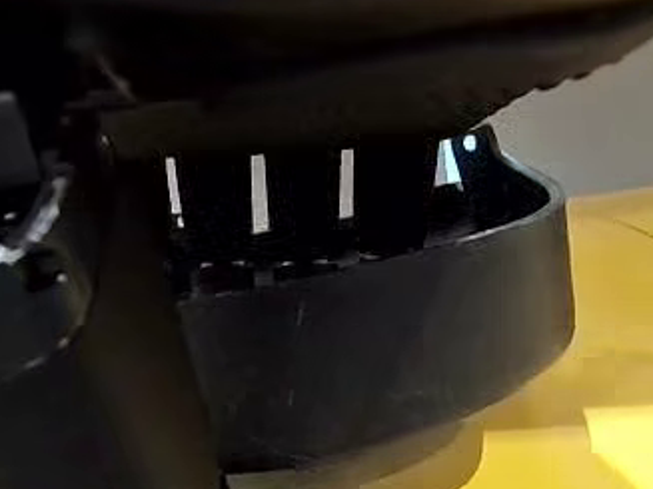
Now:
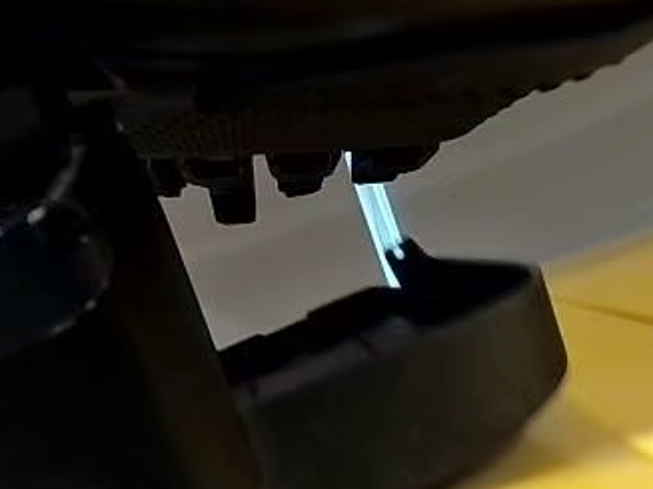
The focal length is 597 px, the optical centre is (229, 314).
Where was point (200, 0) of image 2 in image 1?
on the gripper
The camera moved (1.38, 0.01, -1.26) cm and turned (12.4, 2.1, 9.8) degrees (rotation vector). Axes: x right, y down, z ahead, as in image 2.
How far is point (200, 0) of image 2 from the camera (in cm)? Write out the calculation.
Same point in image 1: it moves with the camera, so can't triangulate
Depth by eye ≈ 5.2 cm
